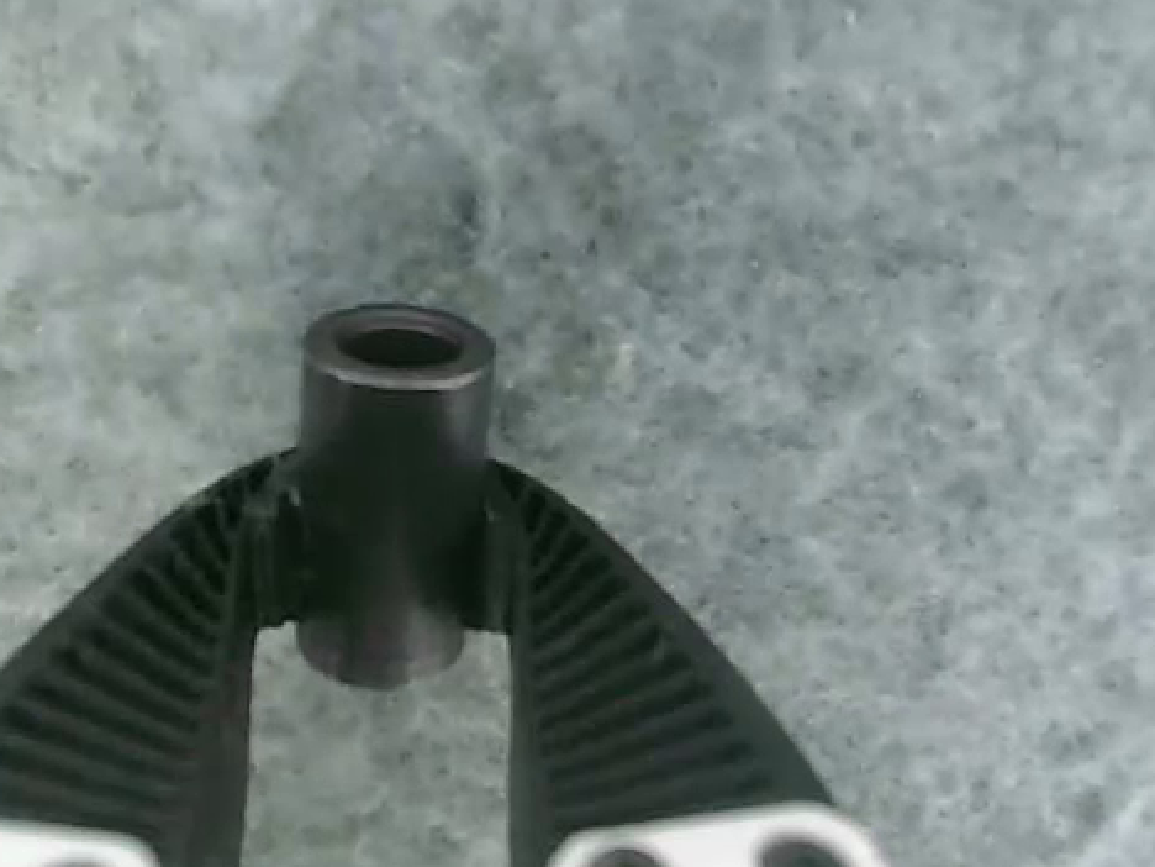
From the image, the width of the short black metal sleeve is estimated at 2.0 cm.
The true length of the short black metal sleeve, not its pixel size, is 3.8 cm.
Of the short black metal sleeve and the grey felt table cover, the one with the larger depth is the grey felt table cover.
